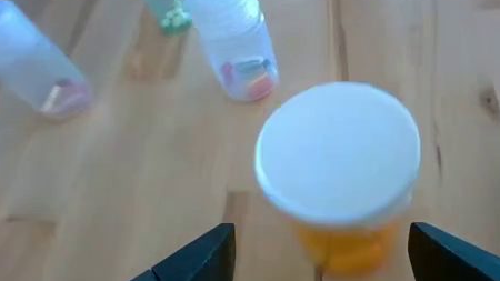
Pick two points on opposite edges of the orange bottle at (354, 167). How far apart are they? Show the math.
Physical size ~ 5.2 cm
Edges: (288, 216), (416, 123)
Size in pixels = sqrt((416 - 288)**2 + (216 - 123)**2) = 158 px
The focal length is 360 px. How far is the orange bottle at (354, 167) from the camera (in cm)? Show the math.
Distance = focal length * physical size / size in pixels = 360 * 5.2 / 158 = 11.8 cm
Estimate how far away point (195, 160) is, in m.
0.19
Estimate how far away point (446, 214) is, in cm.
15.3
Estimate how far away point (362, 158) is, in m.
0.12
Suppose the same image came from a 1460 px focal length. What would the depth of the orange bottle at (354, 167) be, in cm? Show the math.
Distance = focal length * physical size / size in pixels = 1460 * 5.2 / 158 = 48.1 cm
